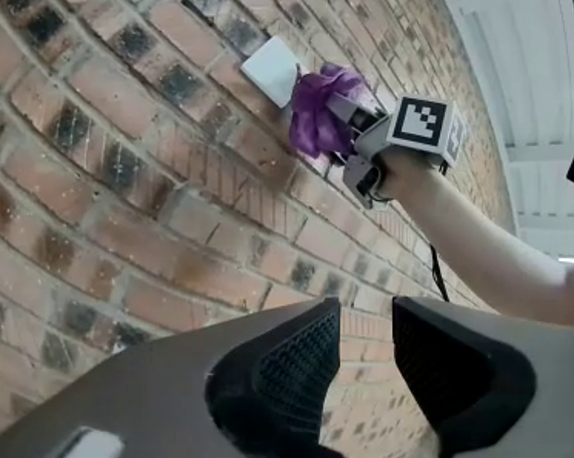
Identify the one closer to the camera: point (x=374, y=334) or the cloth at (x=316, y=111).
the cloth at (x=316, y=111)
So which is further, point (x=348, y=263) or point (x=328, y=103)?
point (x=348, y=263)
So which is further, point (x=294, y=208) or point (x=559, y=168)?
point (x=559, y=168)
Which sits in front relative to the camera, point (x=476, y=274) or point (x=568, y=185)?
point (x=476, y=274)
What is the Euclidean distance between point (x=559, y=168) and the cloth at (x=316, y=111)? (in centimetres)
249.6 cm
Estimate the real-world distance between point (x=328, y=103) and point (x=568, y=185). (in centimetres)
274.9 cm
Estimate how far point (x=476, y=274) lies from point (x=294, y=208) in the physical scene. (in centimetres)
27.7 cm
